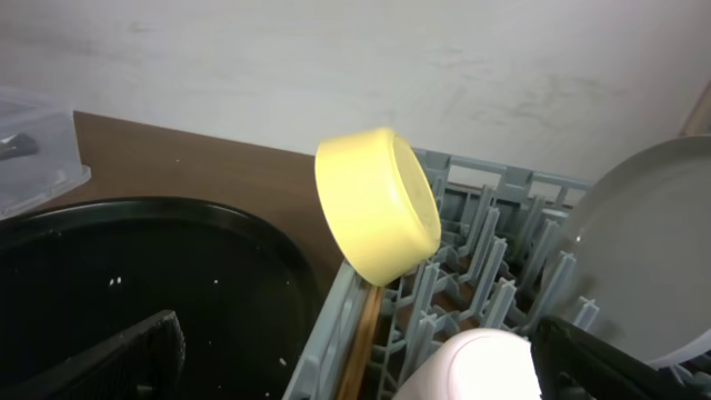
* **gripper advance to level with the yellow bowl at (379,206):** 11.2 cm.
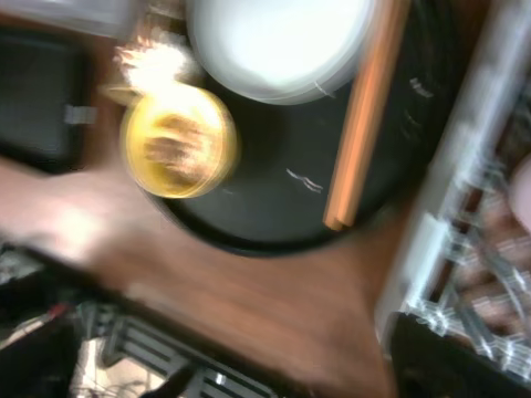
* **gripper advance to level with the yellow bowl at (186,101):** 33.0 cm.
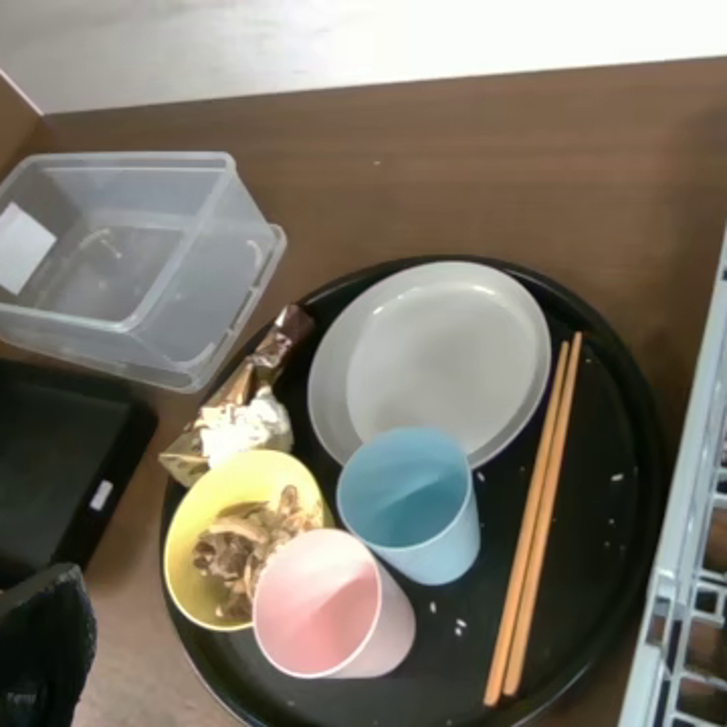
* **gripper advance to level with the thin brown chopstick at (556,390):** 32.9 cm.
